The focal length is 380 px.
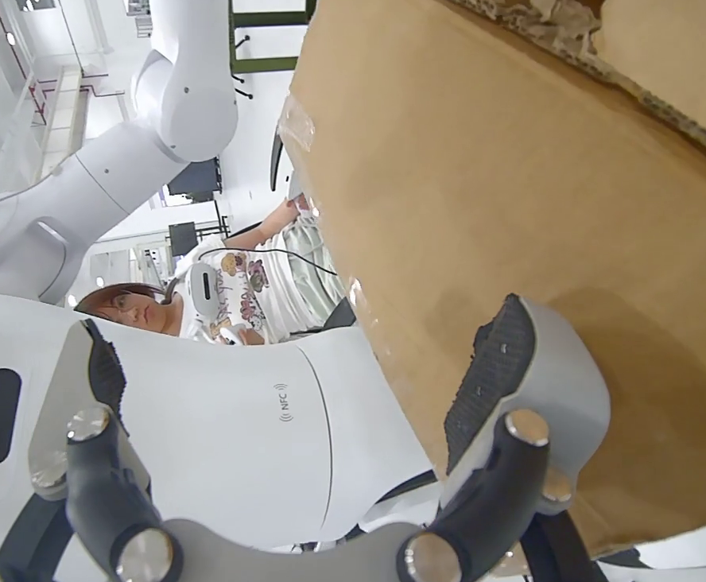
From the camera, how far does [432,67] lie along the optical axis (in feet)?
0.516

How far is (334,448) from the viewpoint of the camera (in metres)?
0.349

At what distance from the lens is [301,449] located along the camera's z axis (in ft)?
1.104

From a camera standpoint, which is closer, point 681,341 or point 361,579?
point 361,579

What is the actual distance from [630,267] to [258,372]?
32.4cm

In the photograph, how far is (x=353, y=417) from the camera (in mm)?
369

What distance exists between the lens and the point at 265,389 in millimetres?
354

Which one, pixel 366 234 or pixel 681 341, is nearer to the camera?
pixel 681 341

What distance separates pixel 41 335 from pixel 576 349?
356mm

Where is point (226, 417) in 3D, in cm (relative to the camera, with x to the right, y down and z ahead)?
(-11.3, 11.1, 32.1)

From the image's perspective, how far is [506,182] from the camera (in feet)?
0.437

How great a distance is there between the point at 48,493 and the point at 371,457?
1.069ft

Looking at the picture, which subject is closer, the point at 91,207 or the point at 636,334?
the point at 636,334

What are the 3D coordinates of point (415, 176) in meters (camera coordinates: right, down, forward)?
(0.025, -0.049, 0.169)

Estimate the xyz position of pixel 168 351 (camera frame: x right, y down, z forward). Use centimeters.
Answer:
(-18.1, 5.9, 34.6)

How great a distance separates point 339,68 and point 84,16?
7057 millimetres

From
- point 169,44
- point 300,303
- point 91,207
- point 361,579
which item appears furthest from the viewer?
point 300,303

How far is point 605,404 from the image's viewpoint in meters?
0.084

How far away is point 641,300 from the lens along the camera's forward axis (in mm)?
104

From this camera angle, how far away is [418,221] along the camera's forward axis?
169 millimetres

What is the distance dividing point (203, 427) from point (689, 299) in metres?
0.318

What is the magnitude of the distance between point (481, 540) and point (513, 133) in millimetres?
117

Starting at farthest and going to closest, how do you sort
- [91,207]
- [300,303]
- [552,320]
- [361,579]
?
[300,303] > [91,207] > [552,320] > [361,579]
